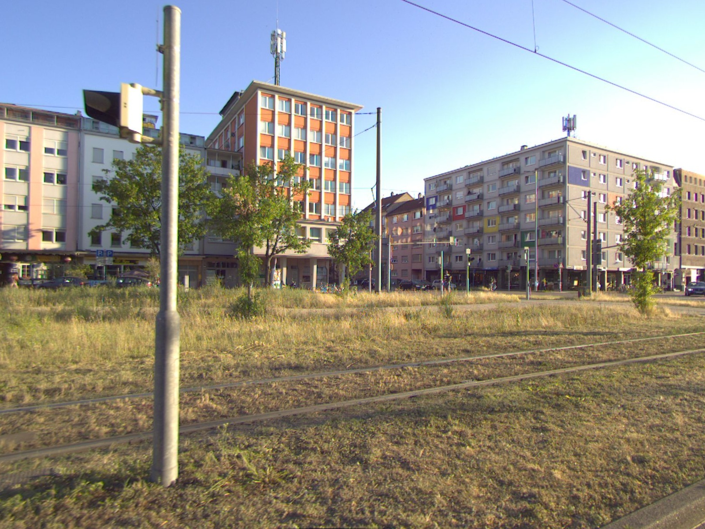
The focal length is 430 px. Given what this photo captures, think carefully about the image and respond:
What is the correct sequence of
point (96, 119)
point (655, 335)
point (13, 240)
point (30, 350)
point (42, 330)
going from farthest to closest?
1. point (13, 240)
2. point (655, 335)
3. point (42, 330)
4. point (30, 350)
5. point (96, 119)

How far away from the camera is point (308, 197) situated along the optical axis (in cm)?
5232

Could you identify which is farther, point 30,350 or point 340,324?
point 340,324

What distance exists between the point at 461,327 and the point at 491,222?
6517 cm

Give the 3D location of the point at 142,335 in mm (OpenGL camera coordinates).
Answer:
(-5016, -1620, -10102)

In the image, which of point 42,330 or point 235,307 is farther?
point 235,307

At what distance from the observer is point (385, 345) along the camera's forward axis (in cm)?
906

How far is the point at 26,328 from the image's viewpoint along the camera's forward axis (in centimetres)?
942

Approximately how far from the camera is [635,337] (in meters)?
11.0

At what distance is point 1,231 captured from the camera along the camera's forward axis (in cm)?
4194

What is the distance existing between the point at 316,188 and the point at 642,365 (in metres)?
47.6

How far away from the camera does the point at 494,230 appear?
73.3 meters

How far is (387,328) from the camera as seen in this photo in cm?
1209

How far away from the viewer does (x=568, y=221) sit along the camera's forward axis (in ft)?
208

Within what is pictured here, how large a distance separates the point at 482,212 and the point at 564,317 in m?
63.3

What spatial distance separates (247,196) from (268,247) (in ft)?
115

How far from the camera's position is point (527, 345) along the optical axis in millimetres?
9666

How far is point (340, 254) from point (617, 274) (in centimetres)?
6403

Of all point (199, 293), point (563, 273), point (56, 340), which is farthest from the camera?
point (563, 273)

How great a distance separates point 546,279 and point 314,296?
56682 millimetres

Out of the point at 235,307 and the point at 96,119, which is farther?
the point at 235,307

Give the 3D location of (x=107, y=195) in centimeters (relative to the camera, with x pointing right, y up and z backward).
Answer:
(-2343, 634, -4050)

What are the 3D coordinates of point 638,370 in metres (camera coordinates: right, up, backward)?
(4.33, -1.54, -6.78)
